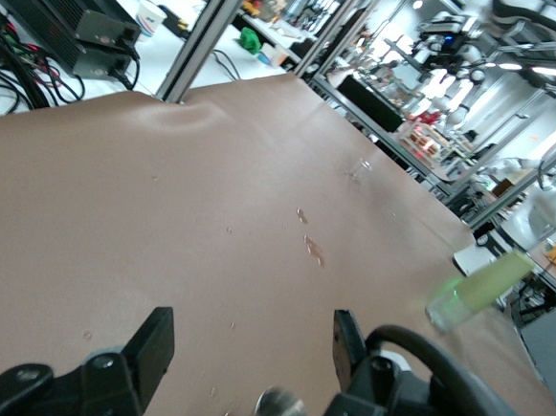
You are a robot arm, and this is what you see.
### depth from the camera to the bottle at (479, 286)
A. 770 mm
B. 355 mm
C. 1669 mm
A

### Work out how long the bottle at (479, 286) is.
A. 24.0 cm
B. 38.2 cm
A

